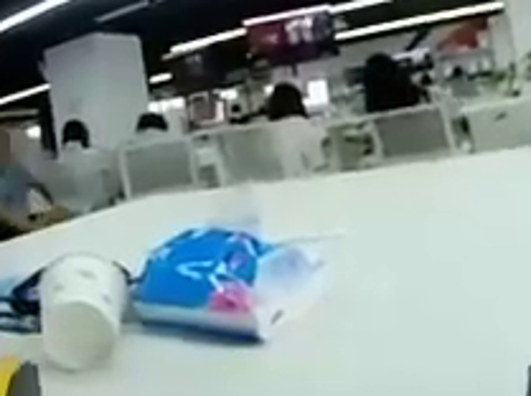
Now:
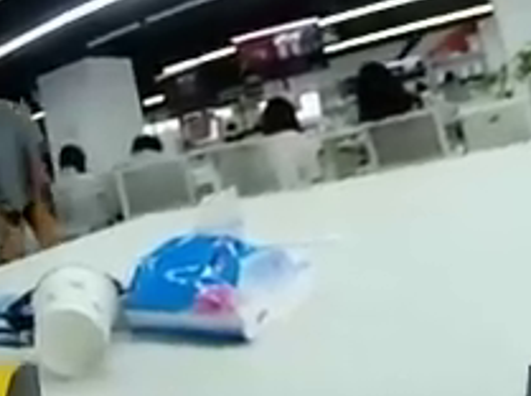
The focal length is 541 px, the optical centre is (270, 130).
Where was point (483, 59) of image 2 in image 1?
[492, 56]
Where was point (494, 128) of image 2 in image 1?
[500, 126]
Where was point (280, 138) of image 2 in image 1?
[286, 124]
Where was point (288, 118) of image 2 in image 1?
[295, 104]
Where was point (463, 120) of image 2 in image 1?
[469, 116]
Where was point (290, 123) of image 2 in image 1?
[297, 109]
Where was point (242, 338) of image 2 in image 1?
[256, 338]
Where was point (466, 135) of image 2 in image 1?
[472, 132]
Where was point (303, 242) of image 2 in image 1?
[311, 236]
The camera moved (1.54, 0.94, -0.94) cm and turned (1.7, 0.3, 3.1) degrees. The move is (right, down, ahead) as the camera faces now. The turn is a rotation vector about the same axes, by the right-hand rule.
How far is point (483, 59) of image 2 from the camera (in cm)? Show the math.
Match in image 1: (492, 56)
Lens distortion: too large to triangulate
Estimated depth ~ 526.7 cm
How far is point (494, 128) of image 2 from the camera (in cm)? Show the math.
Match in image 1: (500, 126)
Lens distortion: too large to triangulate
Estimated depth ~ 321.9 cm
